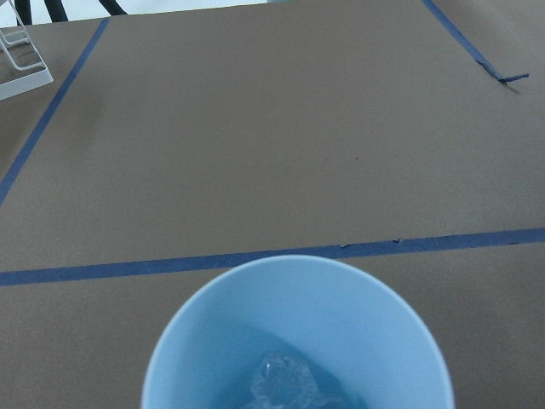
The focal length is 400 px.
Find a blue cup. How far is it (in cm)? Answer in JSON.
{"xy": [317, 308], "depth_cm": 15.5}
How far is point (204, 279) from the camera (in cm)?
22.5
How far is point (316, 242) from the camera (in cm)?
23.7
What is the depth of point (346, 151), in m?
0.29
